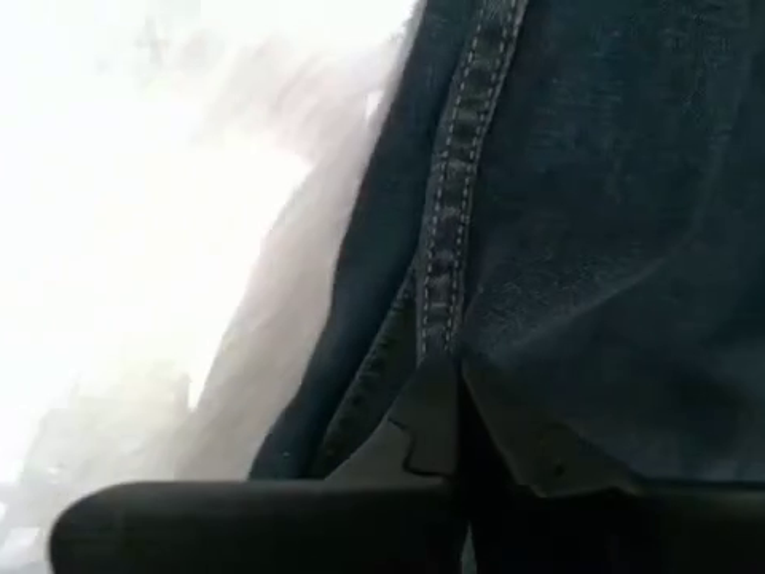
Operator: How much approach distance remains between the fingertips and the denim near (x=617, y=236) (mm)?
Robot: 56 mm
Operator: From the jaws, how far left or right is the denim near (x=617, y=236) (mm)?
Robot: 55 mm right
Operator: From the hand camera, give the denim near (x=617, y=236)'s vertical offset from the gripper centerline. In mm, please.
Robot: 16 mm up
